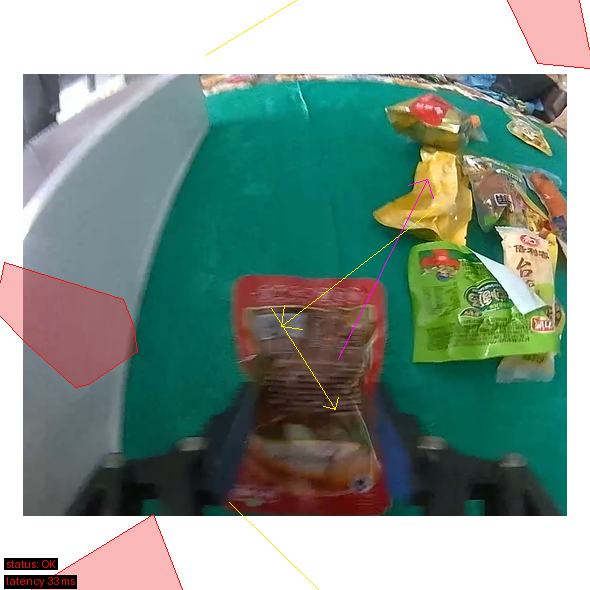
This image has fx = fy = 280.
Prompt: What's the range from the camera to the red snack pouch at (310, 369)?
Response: ~12.2 cm

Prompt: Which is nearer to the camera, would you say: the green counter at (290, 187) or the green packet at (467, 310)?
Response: The green packet

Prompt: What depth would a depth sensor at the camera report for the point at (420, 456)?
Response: ~6.6 cm

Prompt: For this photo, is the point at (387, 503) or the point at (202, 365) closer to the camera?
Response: The point at (387, 503)

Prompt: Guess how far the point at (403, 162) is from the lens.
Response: ~23.5 cm

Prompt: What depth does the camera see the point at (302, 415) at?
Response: ~11.6 cm

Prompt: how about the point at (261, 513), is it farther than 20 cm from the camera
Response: No

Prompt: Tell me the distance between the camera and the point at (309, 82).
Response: ~41.4 cm

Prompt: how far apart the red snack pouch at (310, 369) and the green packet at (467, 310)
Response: ~8.8 cm

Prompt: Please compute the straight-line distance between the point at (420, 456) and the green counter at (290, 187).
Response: ~20.5 cm

